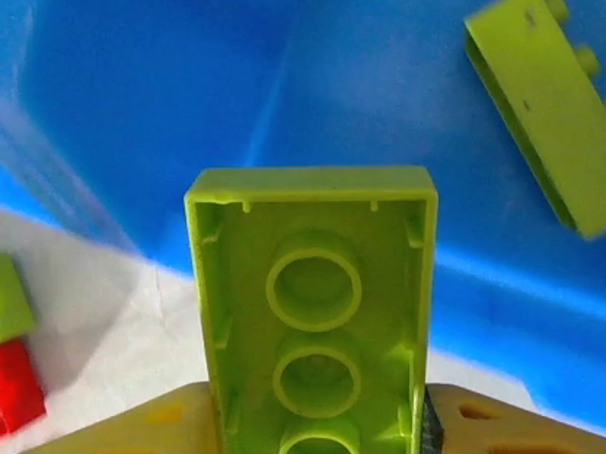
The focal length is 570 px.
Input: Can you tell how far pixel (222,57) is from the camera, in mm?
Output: 149 mm
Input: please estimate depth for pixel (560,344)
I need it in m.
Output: 0.13 m
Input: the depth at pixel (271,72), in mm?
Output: 184 mm
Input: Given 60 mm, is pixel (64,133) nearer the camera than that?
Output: no
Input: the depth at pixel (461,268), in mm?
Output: 179 mm
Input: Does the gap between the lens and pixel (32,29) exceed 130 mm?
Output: no
